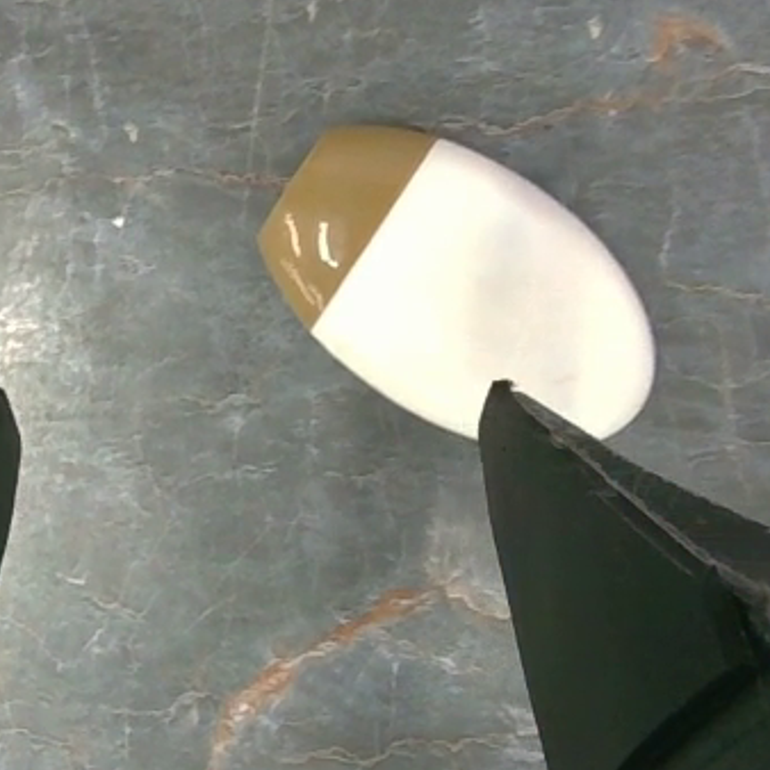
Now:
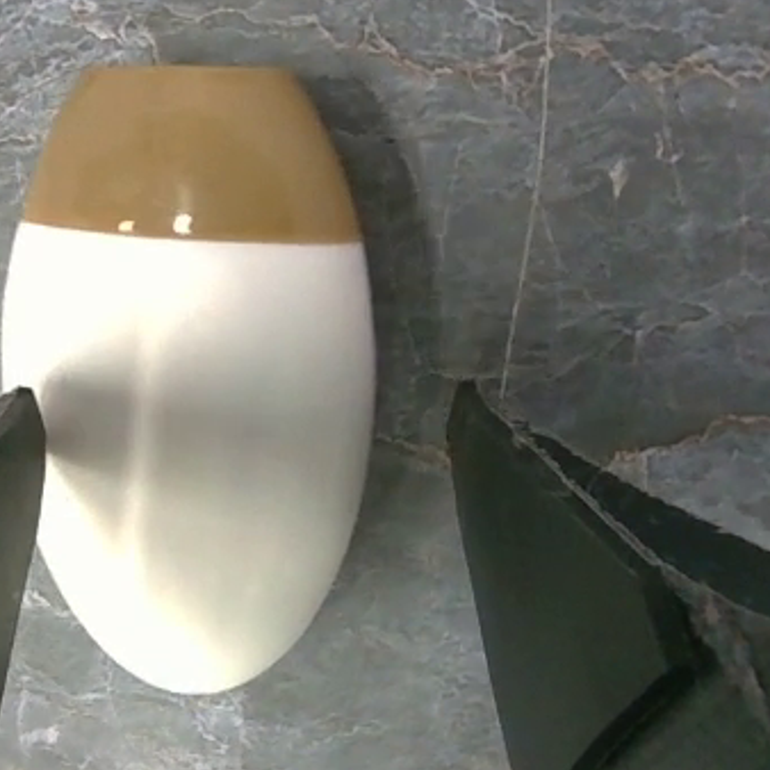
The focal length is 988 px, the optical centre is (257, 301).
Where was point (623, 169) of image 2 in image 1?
[314, 5]
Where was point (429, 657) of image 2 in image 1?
[211, 303]
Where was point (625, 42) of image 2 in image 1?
out of view
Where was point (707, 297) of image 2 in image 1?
[360, 73]
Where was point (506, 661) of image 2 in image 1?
on the gripper
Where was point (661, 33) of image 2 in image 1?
out of view
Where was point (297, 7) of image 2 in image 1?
out of view
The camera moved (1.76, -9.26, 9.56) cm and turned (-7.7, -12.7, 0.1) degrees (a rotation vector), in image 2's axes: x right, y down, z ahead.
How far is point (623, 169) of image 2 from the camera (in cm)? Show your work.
Same point in image 1: (314, 5)
Lens distortion: small
Corrected for the turn = (314, 5) rotated by (7.7, 12.7, -0.1) degrees = (549, -163)
Shift in y = -163 − 169 = -332 px
Pixels from centre = -163 − 301 = -464 px
Depth = (focal length × move down − pixels from centre × move ahead) ÷ shift = (988 × (-9.26) − (-464) × 9.56) ÷ (-332) = (-9148.88 − (-4435.84)) ÷ (-332) = -4713.04 ÷ (-332) = 14.2 cm
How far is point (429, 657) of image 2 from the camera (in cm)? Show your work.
Same point in image 1: (211, 303)
Lens distortion: small
Corrected for the turn = (211, 303) rotated by (7.7, 12.7, -0.1) degrees = (433, 168)
Shift in y = 168 − 657 = -489 px
Pixels from centre = 168 − 301 = -133 px
Depth = (focal length × move down − pixels from centre × move ahead) ÷ shift = (988 × (-9.26) − (-133) × 9.56) ÷ (-489) = (-9148.88 − (-1271.48)) ÷ (-489) = -7877.4 ÷ (-489) = 16.1 cm
